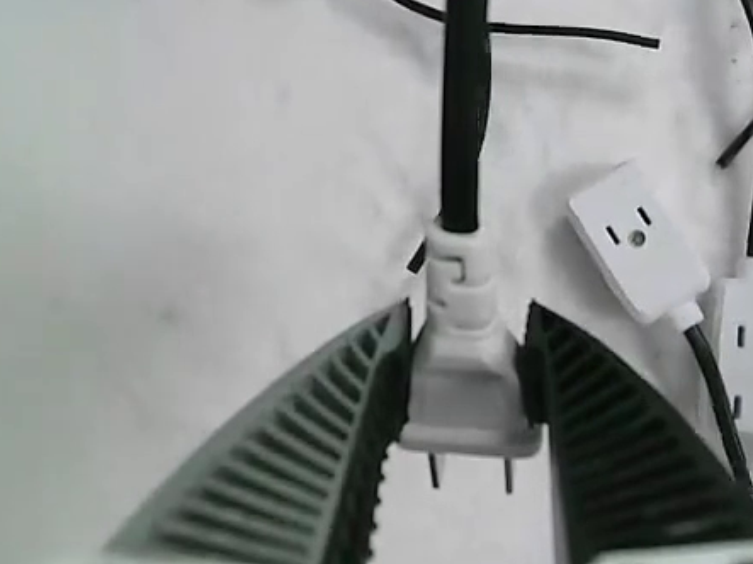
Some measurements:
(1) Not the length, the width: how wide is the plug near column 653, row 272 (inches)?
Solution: Approximately 1.2 inches.
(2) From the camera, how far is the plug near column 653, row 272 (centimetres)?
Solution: Approximately 26.2 centimetres.
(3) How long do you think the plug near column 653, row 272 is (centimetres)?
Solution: Approximately 5.8 centimetres.
